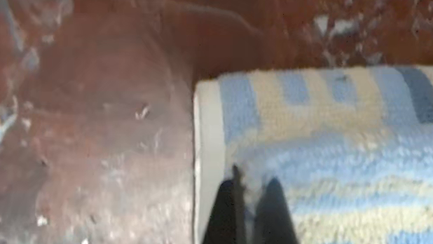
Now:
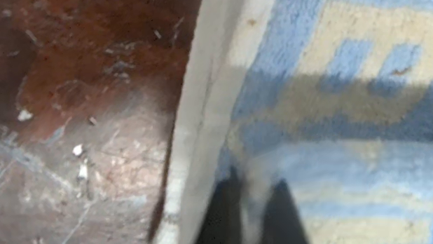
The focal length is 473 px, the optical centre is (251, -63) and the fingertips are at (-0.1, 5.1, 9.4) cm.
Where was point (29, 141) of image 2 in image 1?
[46, 241]
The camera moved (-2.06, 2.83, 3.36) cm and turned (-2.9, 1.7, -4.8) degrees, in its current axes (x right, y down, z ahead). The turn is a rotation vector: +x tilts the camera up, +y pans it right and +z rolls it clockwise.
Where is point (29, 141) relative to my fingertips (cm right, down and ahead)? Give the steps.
Same point in image 1: (46, 241)
Lens distortion: small, but non-square pixels can throw off triangulation
Estimated depth: about 11.5 cm
Right of the camera: about -5.4 cm
Down from the camera: about 4.6 cm
From the fingertips = (right, down, depth) - fingertips = (-5.4, 4.6, 11.5) - (-0.1, 5.1, 9.4) = (-5.3, -0.5, 2.1) cm
If I closed now, would that point be between the fingertips? no
